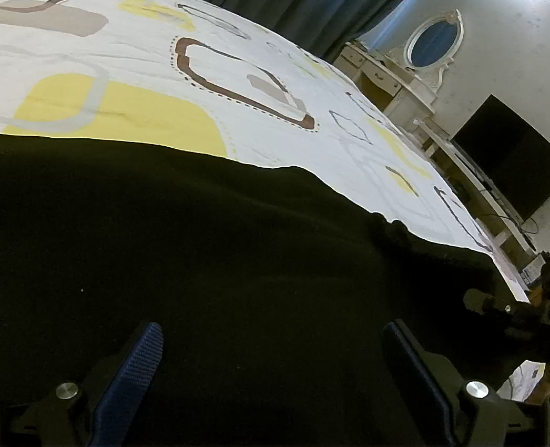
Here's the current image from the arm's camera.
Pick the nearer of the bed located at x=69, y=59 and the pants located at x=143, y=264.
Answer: the pants
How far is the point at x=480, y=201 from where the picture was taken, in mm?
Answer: 1797 mm
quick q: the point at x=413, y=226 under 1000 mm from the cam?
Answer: yes
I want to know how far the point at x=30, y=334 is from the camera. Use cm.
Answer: 8.6 cm
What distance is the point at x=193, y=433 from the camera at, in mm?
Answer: 98 mm
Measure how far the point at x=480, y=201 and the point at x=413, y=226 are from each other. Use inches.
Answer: 69.4 in
